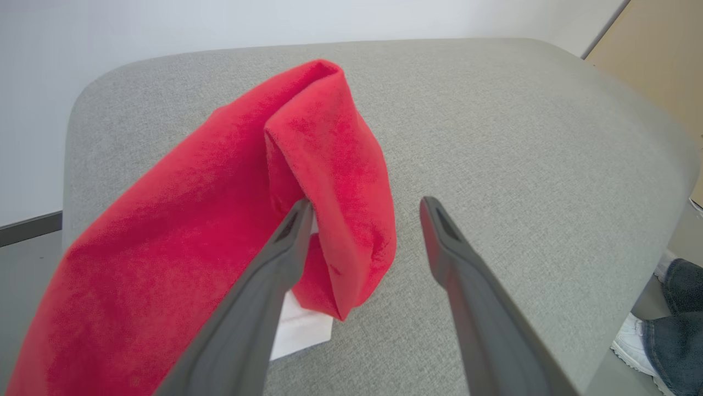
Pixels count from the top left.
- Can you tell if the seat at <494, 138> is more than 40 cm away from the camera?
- No
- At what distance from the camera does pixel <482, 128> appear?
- 32.2 cm
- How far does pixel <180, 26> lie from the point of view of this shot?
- 35.5 cm
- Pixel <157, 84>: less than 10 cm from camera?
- No
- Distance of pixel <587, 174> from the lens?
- 32.2 cm
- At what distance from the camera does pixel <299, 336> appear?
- 15.1 cm
